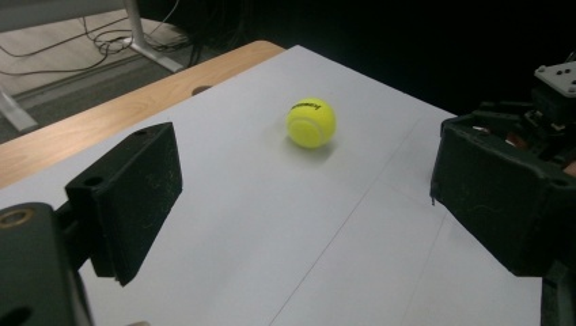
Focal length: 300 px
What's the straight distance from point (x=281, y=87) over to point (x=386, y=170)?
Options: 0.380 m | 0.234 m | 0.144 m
0.234 m

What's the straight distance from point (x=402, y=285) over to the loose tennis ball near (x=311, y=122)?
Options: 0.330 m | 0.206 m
0.206 m

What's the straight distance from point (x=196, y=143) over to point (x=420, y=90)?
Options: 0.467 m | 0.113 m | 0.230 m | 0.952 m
0.952 m

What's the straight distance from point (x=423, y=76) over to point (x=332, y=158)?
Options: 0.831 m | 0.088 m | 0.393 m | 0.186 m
0.831 m

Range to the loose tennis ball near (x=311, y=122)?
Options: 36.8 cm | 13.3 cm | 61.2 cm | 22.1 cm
36.8 cm

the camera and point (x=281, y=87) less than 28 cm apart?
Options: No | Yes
No

